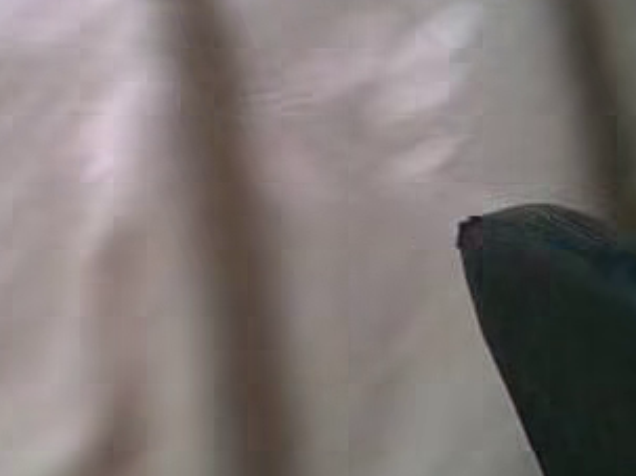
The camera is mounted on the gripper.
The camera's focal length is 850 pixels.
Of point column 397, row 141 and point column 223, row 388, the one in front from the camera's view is point column 223, row 388.
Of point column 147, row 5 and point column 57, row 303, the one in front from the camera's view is point column 57, row 303.
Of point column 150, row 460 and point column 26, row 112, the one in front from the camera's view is point column 150, row 460.
